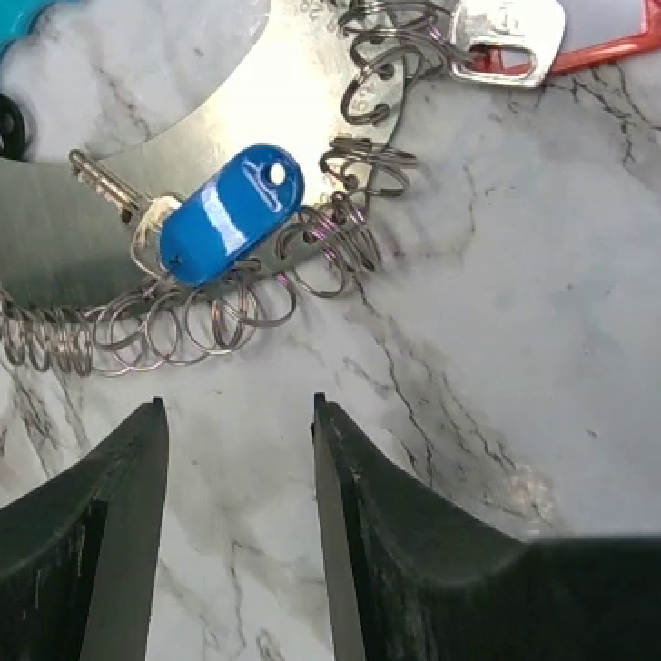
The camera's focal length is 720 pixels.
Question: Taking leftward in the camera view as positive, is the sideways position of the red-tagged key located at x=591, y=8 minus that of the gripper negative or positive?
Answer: negative

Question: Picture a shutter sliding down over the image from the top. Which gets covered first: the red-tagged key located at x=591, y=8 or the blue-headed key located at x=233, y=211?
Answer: the red-tagged key

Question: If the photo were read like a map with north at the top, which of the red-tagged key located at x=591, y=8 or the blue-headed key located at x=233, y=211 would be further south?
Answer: the blue-headed key

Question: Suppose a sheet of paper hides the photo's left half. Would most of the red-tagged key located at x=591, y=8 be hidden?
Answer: no

